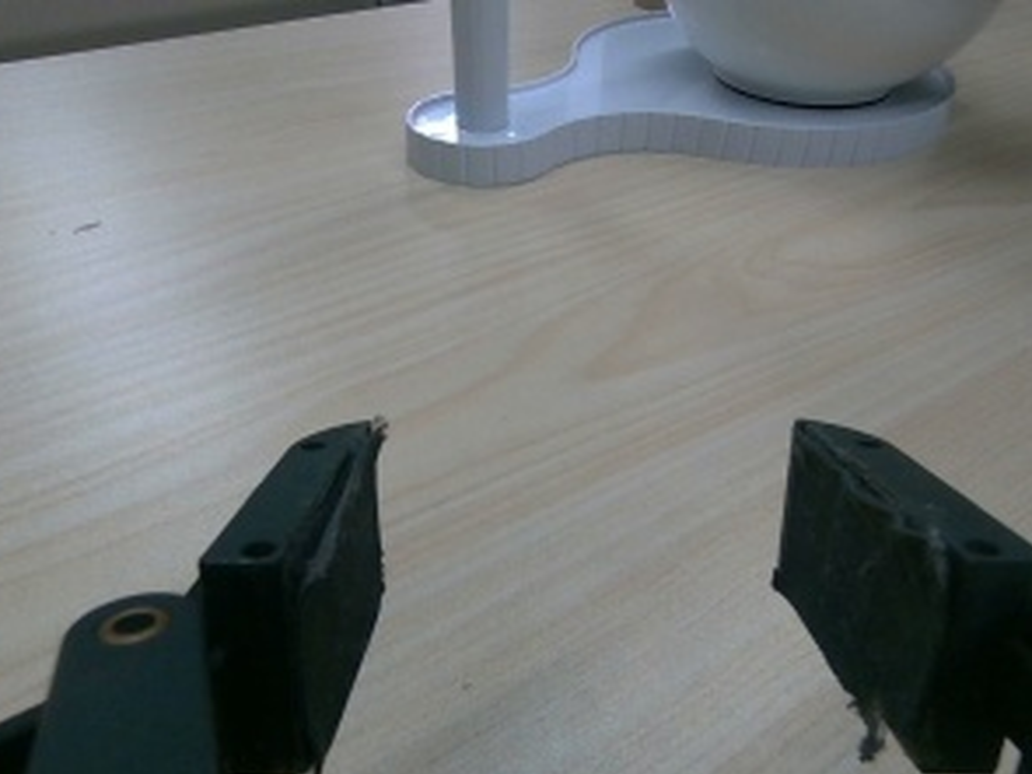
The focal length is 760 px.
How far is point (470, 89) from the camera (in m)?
0.272
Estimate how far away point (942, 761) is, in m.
0.072
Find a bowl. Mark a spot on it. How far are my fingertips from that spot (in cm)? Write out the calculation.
Where the fingertips would meet: at (585, 470), depth ≈ 11.4 cm
Bowl: at (795, 50), depth ≈ 27.4 cm
Ahead = object depth - fingertip depth = 27.4 - 11.4 = 16.0 cm
Right of the fingertips ≈ 9.0 cm
Down from the fingertips ≈ -14.2 cm
Total distance = √(ahead² + right² + down²) = √(16.0² + 9.0² + (-14.2)²) = 23.2 cm
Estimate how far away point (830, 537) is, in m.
0.089
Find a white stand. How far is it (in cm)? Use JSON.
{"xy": [638, 96], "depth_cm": 30.6}
